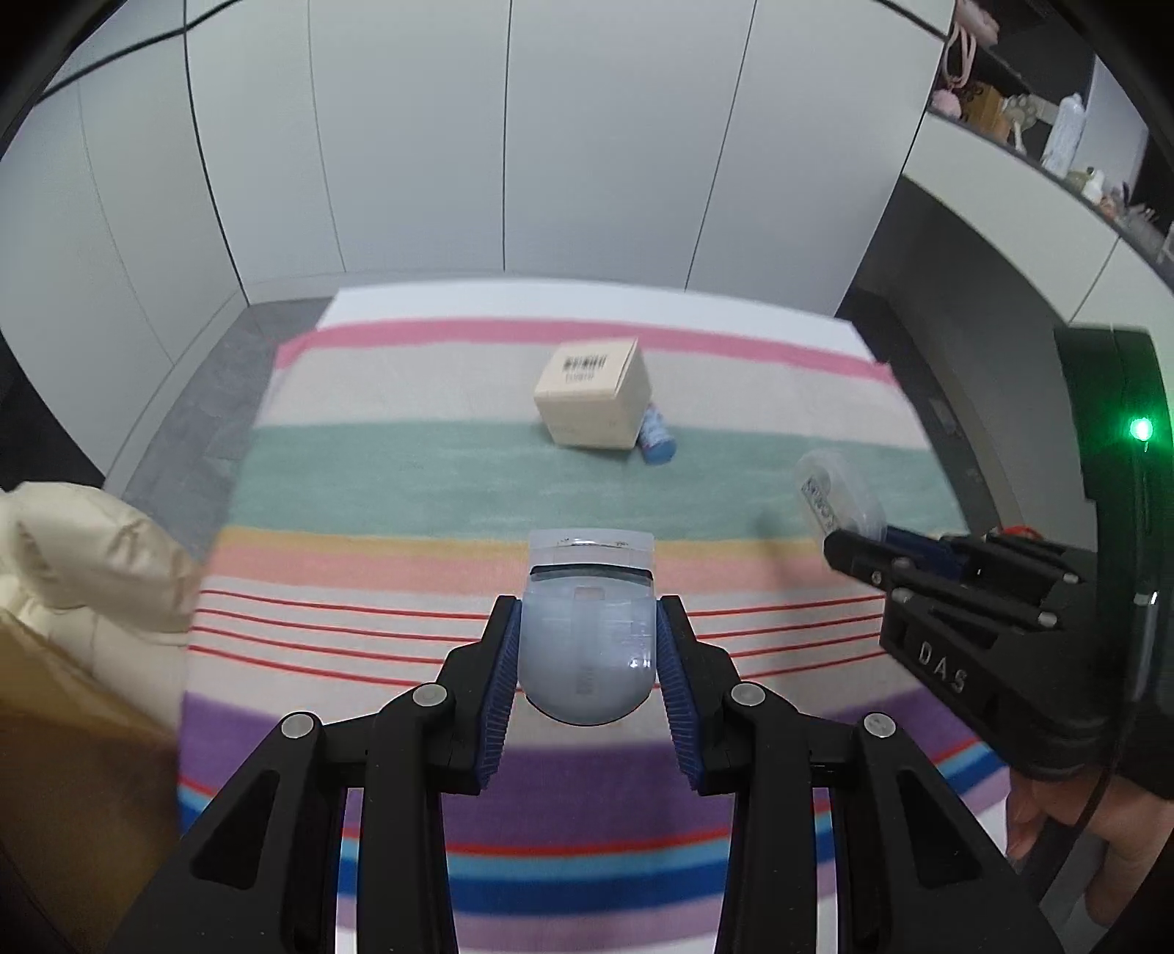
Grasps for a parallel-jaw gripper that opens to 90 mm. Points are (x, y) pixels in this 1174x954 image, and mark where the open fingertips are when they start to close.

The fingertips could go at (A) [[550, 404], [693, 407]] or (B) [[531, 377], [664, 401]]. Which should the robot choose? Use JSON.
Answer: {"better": "B", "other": "slips"}

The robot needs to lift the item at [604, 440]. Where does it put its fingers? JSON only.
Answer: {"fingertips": [[522, 382], [668, 415]]}

